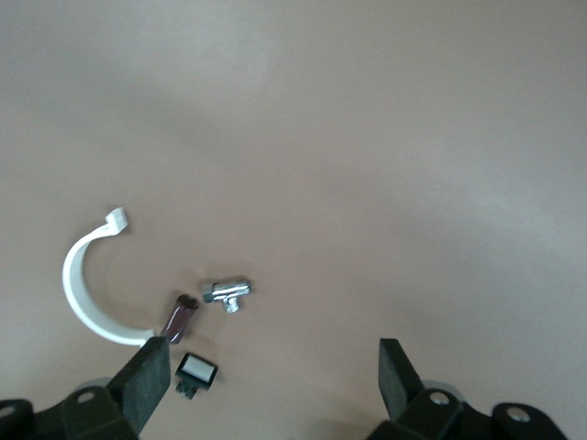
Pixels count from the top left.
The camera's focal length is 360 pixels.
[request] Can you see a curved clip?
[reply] yes
